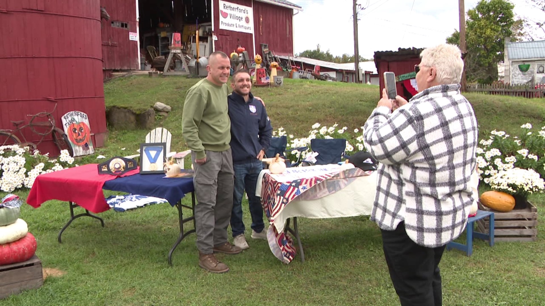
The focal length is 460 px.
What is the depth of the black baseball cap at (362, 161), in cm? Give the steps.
Opposite edges: (349, 156), (376, 168)
True size: about 31.1 cm
Size in the image = sqrt((376 - 349)^2 + (168 - 156)^2) = 30 px
Depth = focal length * true size / size in the image = 460 * 31.1 / 30 = 476.9 cm
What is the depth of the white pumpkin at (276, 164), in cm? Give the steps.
Opposite edges: (277, 154), (277, 174)
True size: about 19.2 cm
Size in the image = 174 - 154 = 20 px
Depth = focal length * true size / size in the image = 460 * 19.2 / 20 = 441.6 cm
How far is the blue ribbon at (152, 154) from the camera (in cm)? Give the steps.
Opposite edges: (144, 149), (163, 149)
True size: about 19.6 cm
Size in the image = 163 - 144 = 19 px
Depth = focal length * true size / size in the image = 460 * 19.6 / 19 = 474.5 cm
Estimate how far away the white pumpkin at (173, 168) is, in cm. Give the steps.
Opposite edges: (172, 157), (172, 177)
True size: about 19.0 cm
Size in the image = 177 - 157 = 20 px
Depth = focal length * true size / size in the image = 460 * 19.0 / 20 = 437.0 cm
